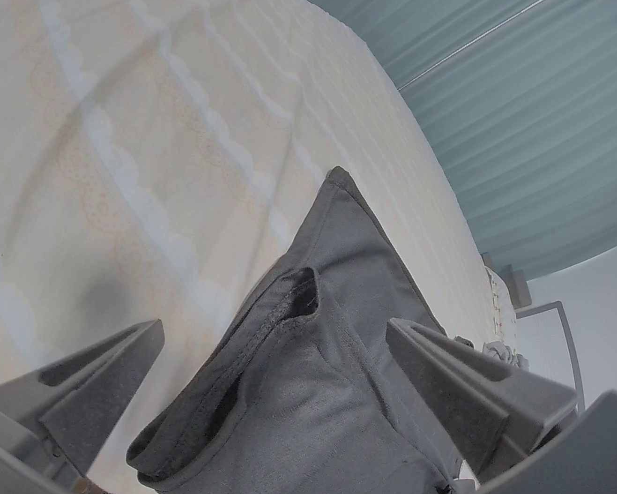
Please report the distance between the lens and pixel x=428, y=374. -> 76 mm
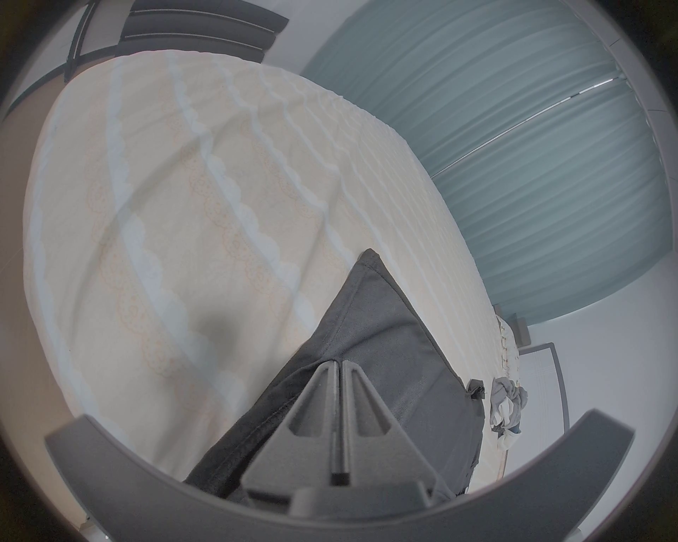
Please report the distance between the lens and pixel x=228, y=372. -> 90 mm
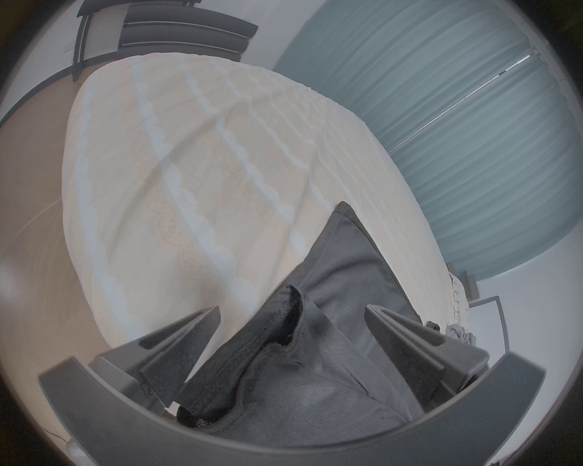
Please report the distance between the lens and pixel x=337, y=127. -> 434 mm
